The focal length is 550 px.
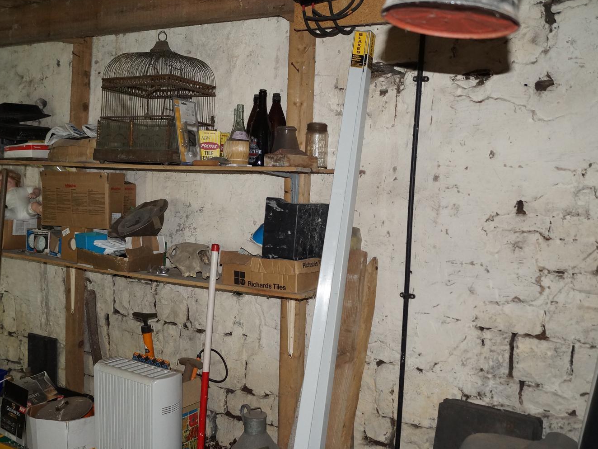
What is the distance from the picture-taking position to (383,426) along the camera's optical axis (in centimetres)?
252

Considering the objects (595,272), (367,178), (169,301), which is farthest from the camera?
(169,301)

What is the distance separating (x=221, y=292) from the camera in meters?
2.95

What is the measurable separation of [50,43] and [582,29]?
9.96ft

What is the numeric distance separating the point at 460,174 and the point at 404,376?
93 cm

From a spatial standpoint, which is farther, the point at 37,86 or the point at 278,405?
the point at 37,86

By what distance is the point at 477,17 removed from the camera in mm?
963

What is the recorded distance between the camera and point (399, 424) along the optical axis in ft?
8.03

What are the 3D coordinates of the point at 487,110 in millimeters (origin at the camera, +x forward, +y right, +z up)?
(2260, 767, 463)

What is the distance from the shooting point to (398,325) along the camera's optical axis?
247cm

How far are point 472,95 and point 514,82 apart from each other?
165mm

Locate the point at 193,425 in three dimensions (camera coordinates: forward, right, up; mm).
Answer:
(2804, -541, -1026)

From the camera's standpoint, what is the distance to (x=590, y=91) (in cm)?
208

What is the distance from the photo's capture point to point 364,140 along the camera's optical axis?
252 cm

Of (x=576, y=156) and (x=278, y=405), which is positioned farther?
(x=278, y=405)

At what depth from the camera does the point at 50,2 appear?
326 centimetres

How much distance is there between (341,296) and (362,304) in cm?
20

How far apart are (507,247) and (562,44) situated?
2.64 ft

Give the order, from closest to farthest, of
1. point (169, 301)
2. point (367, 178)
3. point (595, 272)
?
point (595, 272), point (367, 178), point (169, 301)

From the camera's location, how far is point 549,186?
7.05 feet

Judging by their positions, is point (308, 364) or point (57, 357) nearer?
point (308, 364)

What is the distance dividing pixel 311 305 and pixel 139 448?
3.44 ft

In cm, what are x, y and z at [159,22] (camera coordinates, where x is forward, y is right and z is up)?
(290, -71, 103)
